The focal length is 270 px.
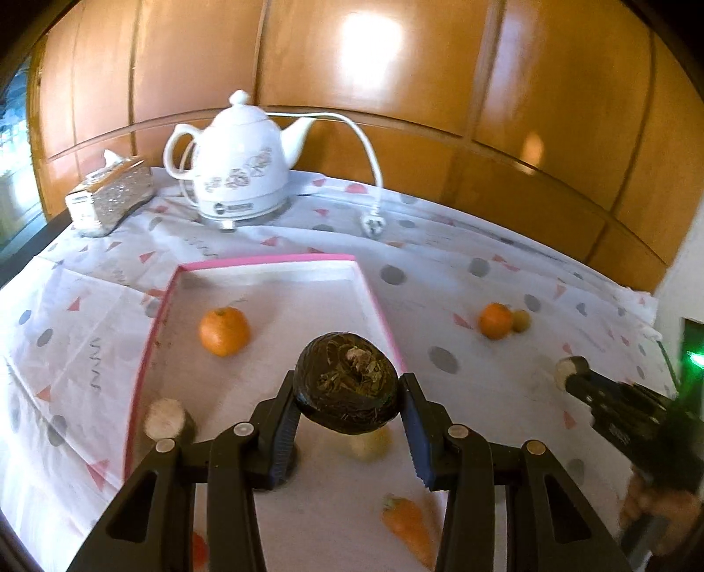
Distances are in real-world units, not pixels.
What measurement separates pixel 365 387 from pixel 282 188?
1.149 feet

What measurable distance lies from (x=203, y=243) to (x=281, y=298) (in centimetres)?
14.0

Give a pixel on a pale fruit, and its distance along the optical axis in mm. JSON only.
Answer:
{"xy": [372, 445], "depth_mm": 146}

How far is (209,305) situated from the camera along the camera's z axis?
0.229 metres

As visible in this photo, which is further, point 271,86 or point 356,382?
point 271,86

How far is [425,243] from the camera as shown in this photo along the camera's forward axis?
37.6 cm

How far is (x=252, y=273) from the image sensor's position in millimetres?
254

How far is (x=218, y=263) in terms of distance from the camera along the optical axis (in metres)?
0.242

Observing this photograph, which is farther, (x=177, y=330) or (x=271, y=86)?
(x=271, y=86)

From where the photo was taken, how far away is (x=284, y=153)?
32.6 cm

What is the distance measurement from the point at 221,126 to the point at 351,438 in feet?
1.240

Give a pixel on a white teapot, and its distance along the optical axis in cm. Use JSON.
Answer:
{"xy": [240, 170], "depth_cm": 29.2}

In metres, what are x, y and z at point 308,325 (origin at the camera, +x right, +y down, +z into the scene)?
(-0.036, 0.017, 0.230)

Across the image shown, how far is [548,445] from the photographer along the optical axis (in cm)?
17.0

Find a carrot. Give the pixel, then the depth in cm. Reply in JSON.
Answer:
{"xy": [407, 526], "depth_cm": 11.1}

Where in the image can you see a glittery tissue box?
[110, 196]

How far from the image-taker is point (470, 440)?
6.9cm

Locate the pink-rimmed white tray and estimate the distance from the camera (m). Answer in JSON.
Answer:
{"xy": [374, 304], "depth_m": 0.220}

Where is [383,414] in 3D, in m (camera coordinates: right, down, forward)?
(0.013, 0.041, 0.096)

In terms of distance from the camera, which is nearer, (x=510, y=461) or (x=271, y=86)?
(x=510, y=461)

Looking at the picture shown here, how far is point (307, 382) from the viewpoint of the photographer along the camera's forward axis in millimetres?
98

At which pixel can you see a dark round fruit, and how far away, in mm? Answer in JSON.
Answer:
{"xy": [346, 382], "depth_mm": 98}
